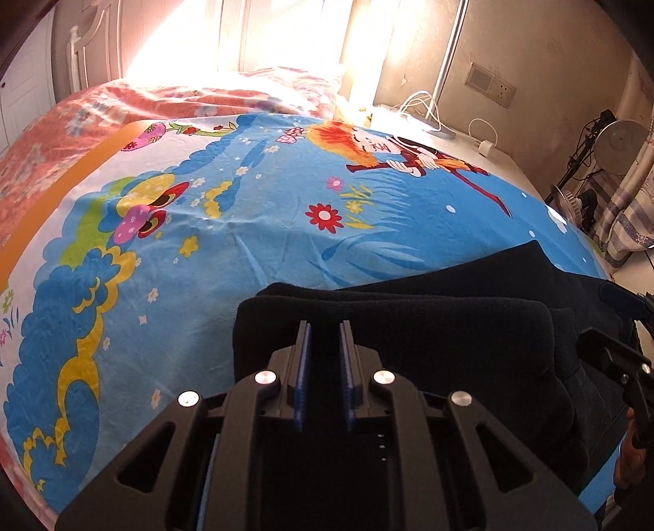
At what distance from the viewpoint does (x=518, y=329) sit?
0.424 ft

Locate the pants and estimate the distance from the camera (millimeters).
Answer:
(409, 327), 123 millimeters

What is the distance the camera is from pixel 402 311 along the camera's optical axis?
125mm

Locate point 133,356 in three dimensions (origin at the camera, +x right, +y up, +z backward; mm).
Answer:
(-135, -61, -130)

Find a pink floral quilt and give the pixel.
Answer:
(123, 102)

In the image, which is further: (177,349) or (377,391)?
(177,349)

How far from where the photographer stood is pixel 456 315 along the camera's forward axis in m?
0.129

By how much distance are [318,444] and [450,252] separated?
20.2cm

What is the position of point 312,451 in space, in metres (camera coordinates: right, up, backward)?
(-0.006, -0.086, -0.097)

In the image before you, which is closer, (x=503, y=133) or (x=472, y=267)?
(x=472, y=267)

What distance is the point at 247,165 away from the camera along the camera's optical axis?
280mm

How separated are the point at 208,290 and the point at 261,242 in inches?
2.26

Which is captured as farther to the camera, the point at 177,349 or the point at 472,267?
the point at 472,267

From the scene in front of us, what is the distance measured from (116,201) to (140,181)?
0.156 ft

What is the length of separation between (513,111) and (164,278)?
3.243 feet

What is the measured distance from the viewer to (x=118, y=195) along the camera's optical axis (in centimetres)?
22.2

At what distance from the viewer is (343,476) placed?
0.090 metres

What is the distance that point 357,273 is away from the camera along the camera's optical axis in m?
0.192

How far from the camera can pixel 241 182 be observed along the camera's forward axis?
0.257m
